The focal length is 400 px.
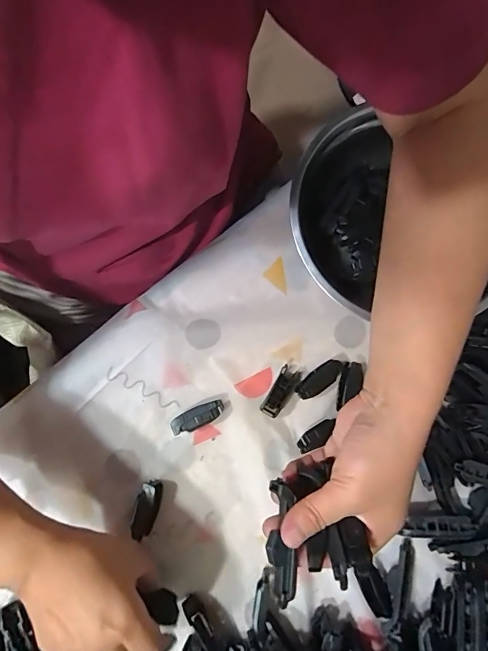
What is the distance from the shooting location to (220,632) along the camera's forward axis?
35.5cm

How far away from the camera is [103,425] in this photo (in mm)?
373

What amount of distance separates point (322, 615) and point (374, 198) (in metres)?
0.379

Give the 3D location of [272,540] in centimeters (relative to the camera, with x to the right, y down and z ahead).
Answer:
(1.8, 13.9, 26.0)

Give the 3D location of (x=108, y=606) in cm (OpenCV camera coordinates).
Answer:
(-9.1, 18.9, 27.2)

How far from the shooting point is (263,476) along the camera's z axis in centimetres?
36.8

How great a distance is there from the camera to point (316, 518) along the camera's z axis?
24.7cm

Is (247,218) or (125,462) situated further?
(247,218)

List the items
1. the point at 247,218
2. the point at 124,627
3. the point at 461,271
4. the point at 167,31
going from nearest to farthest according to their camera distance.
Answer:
the point at 167,31
the point at 461,271
the point at 124,627
the point at 247,218

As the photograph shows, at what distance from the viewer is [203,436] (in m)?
0.377

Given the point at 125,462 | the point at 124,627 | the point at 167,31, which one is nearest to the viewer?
the point at 167,31

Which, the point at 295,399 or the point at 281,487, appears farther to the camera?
the point at 295,399

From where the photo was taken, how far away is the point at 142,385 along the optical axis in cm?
37.7

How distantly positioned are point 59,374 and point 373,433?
27.7cm

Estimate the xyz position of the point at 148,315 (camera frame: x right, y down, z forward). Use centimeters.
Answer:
(-9.0, -1.0, 38.3)

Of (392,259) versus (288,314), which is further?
(288,314)

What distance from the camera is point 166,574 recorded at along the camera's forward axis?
1.124ft

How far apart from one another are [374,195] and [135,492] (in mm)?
355

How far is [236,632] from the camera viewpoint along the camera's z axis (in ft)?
1.169

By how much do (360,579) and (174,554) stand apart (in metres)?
0.167

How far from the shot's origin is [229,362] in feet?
1.262

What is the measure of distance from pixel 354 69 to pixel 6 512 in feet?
1.182

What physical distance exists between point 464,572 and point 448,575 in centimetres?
1.6
